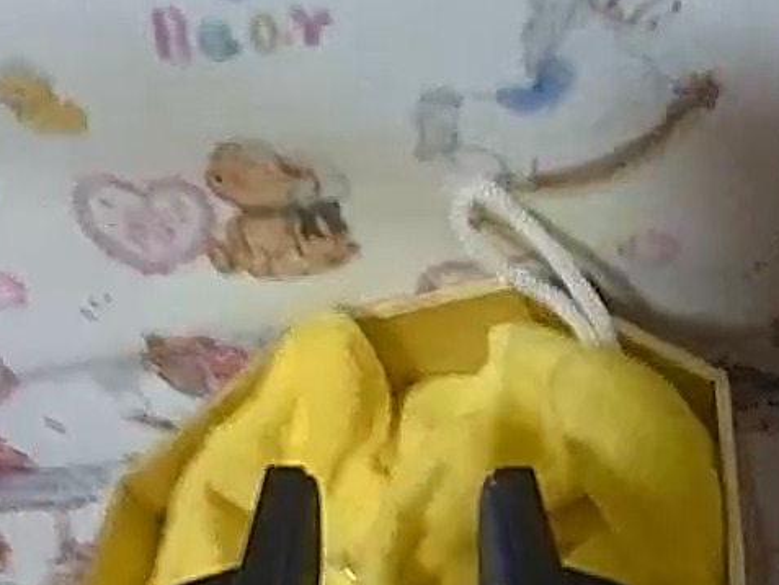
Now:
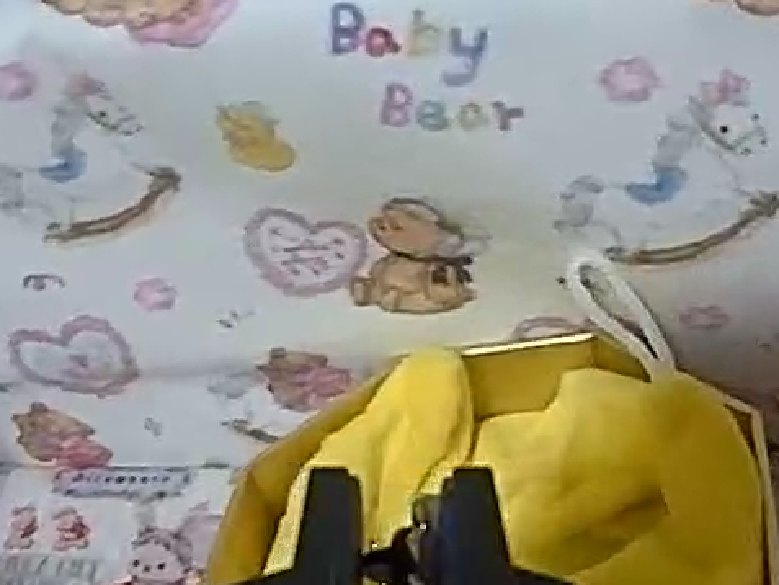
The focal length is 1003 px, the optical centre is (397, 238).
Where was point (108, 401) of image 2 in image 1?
[0, 406]
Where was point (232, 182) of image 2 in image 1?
[36, 154]
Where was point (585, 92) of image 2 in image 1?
out of view
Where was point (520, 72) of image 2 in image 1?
out of view
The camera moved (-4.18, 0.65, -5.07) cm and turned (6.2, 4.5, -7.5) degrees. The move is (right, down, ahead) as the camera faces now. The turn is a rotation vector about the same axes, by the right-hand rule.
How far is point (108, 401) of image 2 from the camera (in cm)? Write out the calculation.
Match in image 1: (0, 406)
Lens distortion: too large to triangulate
Estimated depth ≈ 27.2 cm
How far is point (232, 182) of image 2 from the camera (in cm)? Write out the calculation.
Match in image 1: (36, 154)
Lens distortion: too large to triangulate
Estimated depth ≈ 22.2 cm
